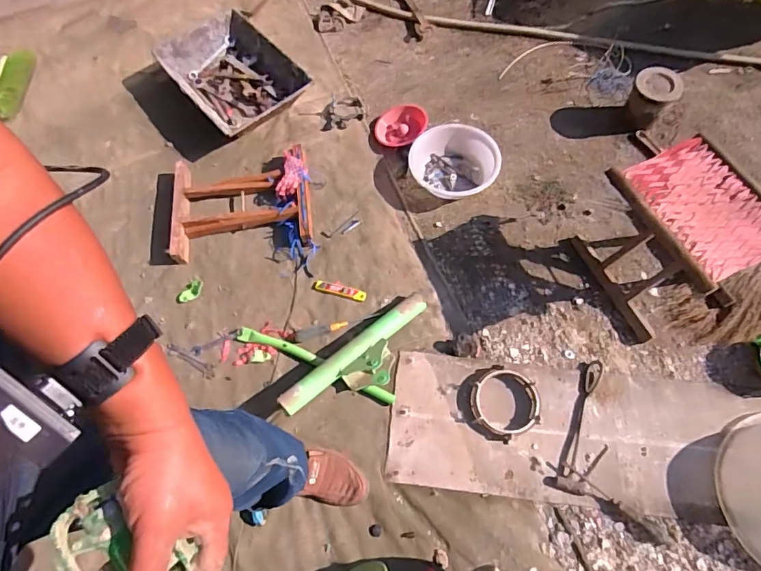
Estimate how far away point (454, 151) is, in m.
1.310
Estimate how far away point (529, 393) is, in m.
1.070
